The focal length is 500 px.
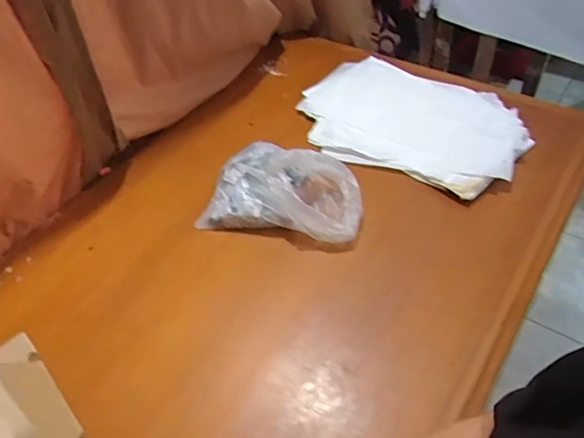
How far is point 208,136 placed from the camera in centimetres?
105.8

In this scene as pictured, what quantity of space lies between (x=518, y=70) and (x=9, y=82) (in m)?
1.816

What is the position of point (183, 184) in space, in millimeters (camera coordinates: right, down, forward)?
(-212, -67, 979)

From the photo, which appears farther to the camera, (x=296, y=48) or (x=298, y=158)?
(x=296, y=48)

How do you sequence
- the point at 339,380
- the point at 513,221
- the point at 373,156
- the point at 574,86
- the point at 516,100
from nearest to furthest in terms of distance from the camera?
the point at 339,380 < the point at 513,221 < the point at 373,156 < the point at 516,100 < the point at 574,86

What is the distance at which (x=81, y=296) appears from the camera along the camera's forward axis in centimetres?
79.4

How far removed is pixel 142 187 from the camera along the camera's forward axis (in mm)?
955

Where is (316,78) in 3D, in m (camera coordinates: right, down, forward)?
(0.059, -0.336, 1.193)

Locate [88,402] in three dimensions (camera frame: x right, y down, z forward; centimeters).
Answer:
(-28.0, 25.2, 68.6)

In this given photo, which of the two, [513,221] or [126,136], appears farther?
[126,136]

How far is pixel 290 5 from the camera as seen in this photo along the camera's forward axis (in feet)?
3.963

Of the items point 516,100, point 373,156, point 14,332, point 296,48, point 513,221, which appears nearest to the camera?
point 14,332

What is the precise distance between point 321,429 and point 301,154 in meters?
0.416

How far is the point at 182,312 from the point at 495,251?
50.9 cm

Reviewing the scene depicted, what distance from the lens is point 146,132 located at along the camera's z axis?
101.6cm

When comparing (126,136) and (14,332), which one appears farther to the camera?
(126,136)

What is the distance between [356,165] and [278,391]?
45.2 centimetres

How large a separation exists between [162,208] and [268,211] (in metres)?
0.221

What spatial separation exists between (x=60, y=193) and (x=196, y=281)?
12.66 inches

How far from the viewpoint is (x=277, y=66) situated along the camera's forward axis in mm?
1178

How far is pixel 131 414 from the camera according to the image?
0.687m

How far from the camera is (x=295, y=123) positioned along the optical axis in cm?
107.8

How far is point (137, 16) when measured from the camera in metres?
0.896
